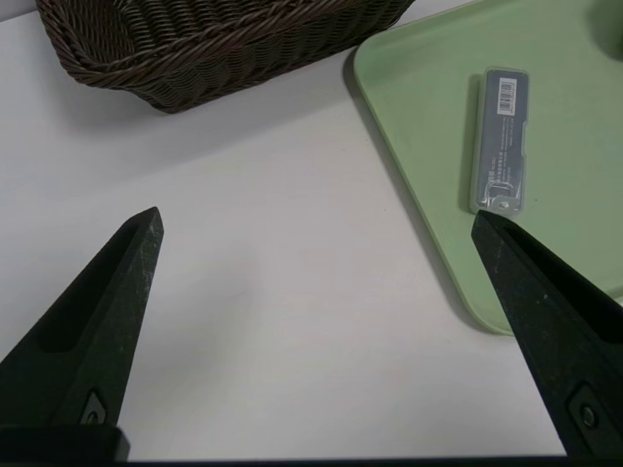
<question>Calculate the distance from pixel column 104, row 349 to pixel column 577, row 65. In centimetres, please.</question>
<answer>About 41.9 cm.</answer>
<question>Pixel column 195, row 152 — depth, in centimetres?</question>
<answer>About 34.9 cm.</answer>
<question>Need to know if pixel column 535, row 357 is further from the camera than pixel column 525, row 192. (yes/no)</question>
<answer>No.</answer>
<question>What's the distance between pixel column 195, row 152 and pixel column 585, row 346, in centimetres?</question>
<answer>About 32.1 cm.</answer>
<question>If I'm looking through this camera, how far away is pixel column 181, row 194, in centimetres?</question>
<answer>About 33.7 cm.</answer>
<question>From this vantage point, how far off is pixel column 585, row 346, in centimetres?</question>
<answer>About 8.0 cm.</answer>
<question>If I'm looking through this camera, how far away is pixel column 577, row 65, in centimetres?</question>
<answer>About 36.2 cm.</answer>
